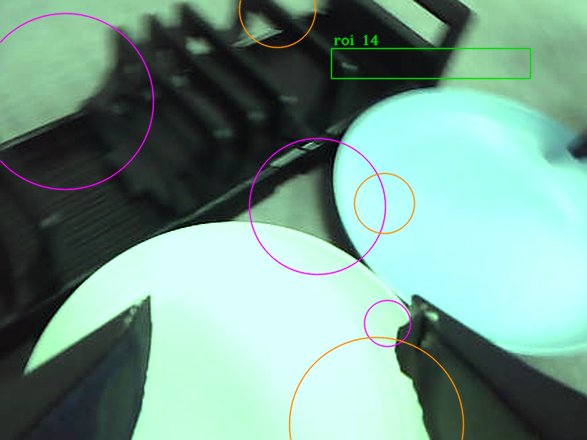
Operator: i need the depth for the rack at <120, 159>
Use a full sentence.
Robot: The range from the camera to the rack at <120, 159> is 14.7 inches.
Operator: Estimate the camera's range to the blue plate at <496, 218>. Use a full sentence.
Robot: In camera coordinates, the blue plate at <496, 218> has a depth of 16.4 inches.
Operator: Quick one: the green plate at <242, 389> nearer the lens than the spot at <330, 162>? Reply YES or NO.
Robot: YES
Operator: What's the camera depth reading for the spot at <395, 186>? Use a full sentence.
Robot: The spot at <395, 186> appears at a camera distance of 16.5 inches.
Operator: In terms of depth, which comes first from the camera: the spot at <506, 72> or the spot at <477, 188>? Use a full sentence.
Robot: Depth-wise, of the spot at <506, 72> and the spot at <477, 188>, the nearer is the spot at <477, 188>.
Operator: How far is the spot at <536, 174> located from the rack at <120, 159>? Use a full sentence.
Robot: The estimated distance from the rack at <120, 159> to the spot at <536, 174> is 11.4 inches.
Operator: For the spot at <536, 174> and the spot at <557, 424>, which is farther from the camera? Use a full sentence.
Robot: Of the two, the spot at <536, 174> and the spot at <557, 424>, the farther is the spot at <536, 174>.
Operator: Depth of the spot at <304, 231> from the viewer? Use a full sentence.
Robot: The distance from the camera to the spot at <304, 231> comes out to 15.3 inches.
